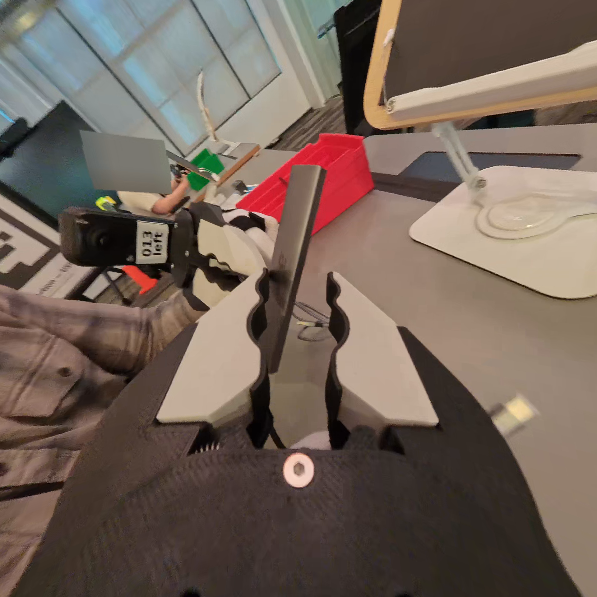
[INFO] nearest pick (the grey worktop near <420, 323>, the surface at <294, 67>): the grey worktop near <420, 323>
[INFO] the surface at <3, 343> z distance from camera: 10.8 inches
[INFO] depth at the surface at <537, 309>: 9.5 inches
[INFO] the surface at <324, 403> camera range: 11.8 inches
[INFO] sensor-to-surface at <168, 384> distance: 2.8 inches
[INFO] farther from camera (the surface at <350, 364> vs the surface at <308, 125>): the surface at <308, 125>
